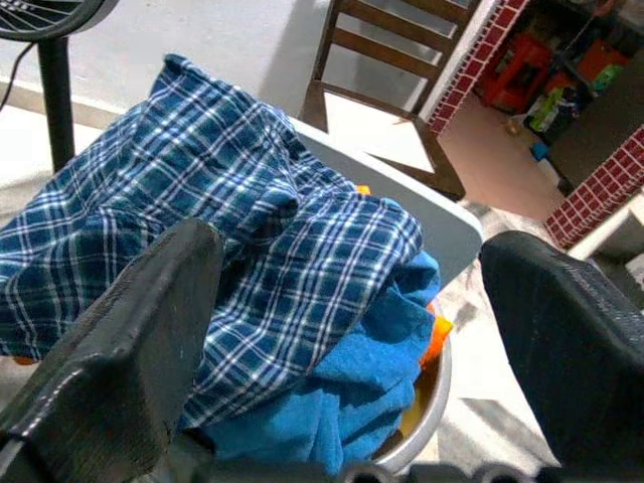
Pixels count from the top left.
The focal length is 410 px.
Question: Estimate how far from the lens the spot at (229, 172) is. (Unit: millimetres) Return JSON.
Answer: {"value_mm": 240}

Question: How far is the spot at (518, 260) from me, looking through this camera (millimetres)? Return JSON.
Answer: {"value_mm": 86}

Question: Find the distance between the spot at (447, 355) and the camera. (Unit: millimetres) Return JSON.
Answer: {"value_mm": 396}

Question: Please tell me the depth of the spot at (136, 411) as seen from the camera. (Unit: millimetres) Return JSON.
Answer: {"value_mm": 63}

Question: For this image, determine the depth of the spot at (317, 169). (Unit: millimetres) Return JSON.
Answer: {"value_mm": 358}

